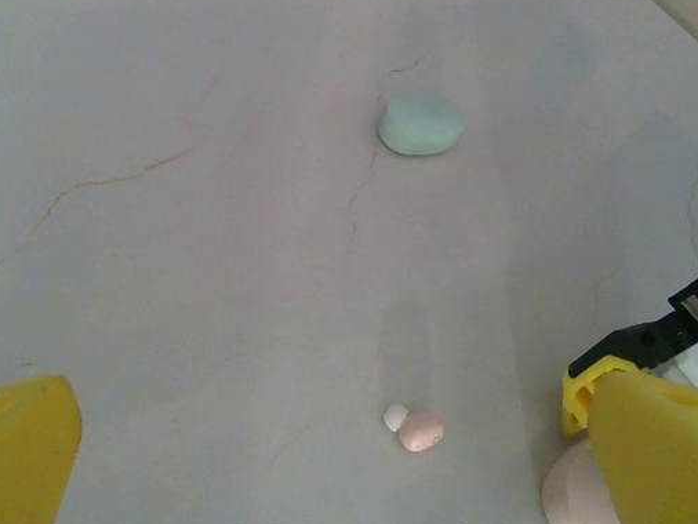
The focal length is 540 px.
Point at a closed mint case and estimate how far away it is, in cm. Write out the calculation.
Position in the image: (421, 126)
Opposite edges: (377, 124), (465, 124)
Size in the image = 465 − 377 = 88 px
Physical size ≈ 6.1 cm
Distance from the camera = focal length × physical size ÷ size in the image = 540 × 6.1 ÷ 88 = 37.4 cm
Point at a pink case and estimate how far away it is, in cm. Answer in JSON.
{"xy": [569, 498], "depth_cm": 23.6}
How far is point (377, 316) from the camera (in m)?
0.29
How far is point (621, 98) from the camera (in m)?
0.50
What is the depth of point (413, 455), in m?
0.25
